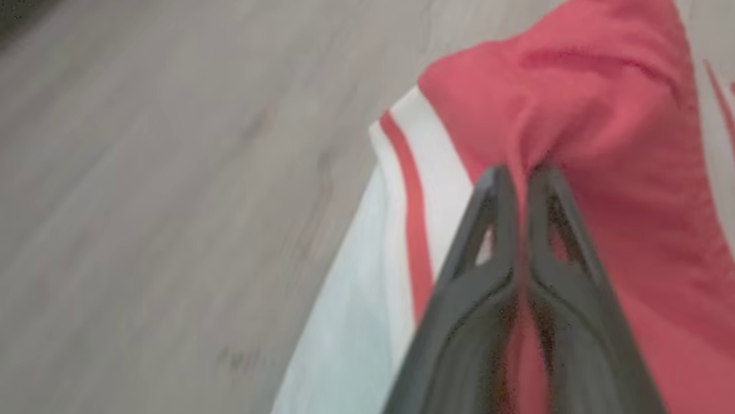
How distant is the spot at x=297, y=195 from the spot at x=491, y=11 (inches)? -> approximately 17.3 inches
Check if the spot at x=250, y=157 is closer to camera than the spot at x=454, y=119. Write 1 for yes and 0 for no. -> 0
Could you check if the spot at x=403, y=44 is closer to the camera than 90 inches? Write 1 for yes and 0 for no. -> 1
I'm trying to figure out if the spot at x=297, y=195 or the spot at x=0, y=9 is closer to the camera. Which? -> the spot at x=297, y=195
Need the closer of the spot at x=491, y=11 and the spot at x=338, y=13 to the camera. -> the spot at x=491, y=11
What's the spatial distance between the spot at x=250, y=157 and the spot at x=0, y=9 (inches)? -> approximately 47.0 inches
